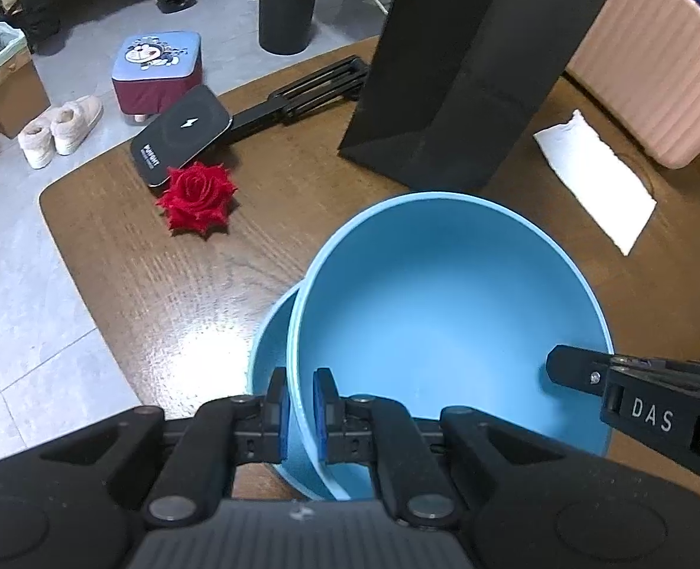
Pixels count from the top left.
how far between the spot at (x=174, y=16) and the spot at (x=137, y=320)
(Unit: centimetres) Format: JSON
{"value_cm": 181.5}
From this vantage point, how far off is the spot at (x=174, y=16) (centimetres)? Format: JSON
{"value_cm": 153.9}
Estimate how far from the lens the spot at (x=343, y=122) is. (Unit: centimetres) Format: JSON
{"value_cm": 41.2}
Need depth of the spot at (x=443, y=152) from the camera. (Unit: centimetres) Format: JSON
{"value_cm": 34.6}
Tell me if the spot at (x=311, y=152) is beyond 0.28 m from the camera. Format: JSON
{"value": true}
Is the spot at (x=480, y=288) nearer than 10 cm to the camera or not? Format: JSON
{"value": false}
